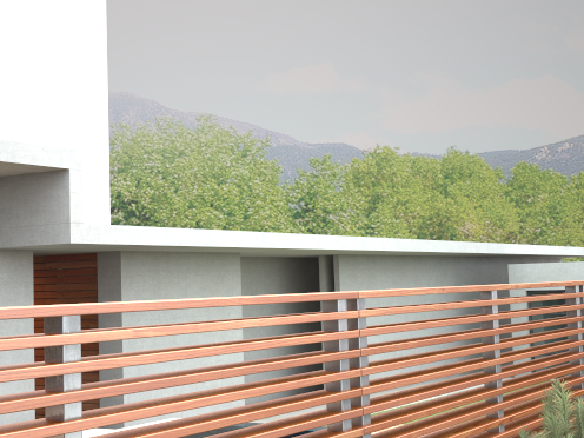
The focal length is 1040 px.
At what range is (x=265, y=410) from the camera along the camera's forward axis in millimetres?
3972

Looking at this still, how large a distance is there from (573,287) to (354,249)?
11.4 meters

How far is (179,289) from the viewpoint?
1696 centimetres

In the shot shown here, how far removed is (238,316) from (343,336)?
14.0 m

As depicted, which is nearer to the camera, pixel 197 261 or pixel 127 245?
pixel 127 245

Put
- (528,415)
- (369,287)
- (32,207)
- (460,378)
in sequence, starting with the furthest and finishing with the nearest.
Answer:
1. (369,287)
2. (32,207)
3. (528,415)
4. (460,378)

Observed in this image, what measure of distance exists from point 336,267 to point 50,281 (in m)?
6.97

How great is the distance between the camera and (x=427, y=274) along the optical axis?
25.7 meters

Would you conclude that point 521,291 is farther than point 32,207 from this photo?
Yes

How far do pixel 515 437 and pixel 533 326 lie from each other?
2.31ft

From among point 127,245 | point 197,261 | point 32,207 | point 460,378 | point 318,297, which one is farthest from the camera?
point 197,261

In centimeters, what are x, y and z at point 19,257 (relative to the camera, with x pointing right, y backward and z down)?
(-369, -1388, 52)

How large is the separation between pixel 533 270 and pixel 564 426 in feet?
71.3

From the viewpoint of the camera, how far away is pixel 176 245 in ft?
47.4

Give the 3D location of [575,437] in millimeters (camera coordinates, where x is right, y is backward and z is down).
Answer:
(1230, -4678, 951)

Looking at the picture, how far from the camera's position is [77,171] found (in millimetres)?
12780

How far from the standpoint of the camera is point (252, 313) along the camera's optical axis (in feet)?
70.6

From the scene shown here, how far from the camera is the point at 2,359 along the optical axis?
13526 mm

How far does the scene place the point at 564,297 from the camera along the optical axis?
290 inches

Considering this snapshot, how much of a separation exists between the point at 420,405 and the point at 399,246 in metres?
15.4

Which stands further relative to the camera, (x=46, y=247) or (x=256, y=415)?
(x=46, y=247)

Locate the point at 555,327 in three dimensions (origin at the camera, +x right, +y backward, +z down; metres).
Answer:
(6.31, -25.67, 2.61)

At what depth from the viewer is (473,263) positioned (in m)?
28.4
